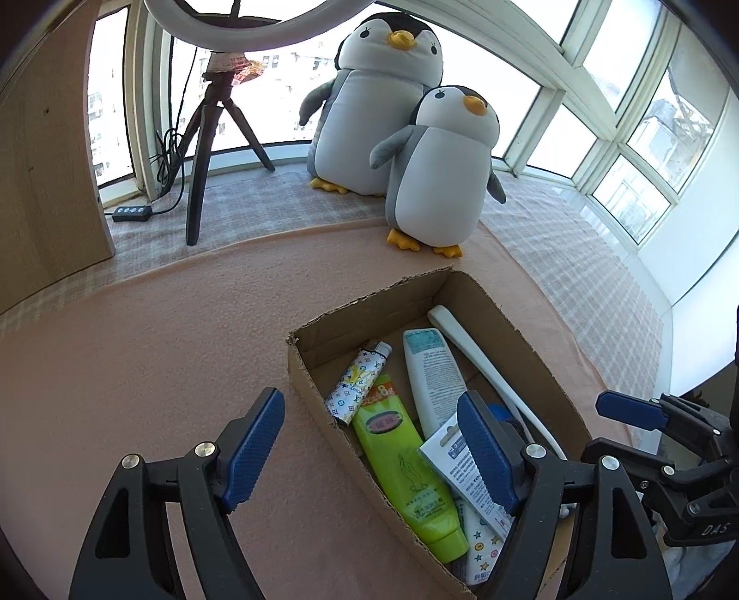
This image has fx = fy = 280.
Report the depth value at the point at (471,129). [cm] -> 24.5 centimeters.
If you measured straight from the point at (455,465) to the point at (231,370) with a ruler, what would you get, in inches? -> 7.2 inches.
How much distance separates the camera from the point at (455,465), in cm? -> 16.7 centimeters.
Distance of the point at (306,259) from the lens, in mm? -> 296 millimeters.
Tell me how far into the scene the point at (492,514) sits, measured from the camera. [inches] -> 5.9 inches.
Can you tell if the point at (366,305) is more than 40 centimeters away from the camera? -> Nope.
